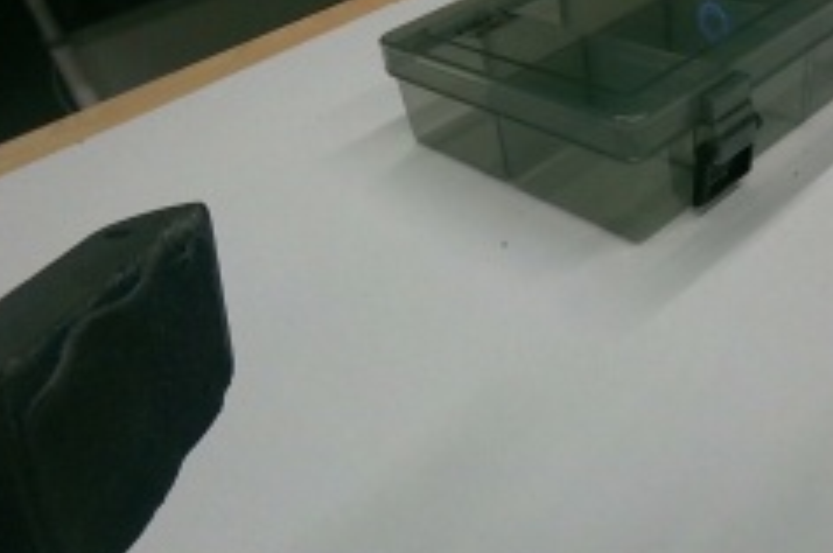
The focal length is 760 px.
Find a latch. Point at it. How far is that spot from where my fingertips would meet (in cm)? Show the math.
Where the fingertips would meet: at (589, 283), depth ≈ 11.2 cm
Latch: at (729, 120), depth ≈ 24.0 cm
Ahead = object depth - fingertip depth = 24.0 - 11.2 = 12.8 cm
Right of the fingertips ≈ 5.6 cm
Down from the fingertips ≈ -4.9 cm
Straight-line distance = √(ahead² + right² + down²) = √(12.8² + 5.6² + (-4.9)²) = 14.8 cm
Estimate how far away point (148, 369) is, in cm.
7.7
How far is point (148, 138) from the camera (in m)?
0.370
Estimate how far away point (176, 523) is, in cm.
18.6
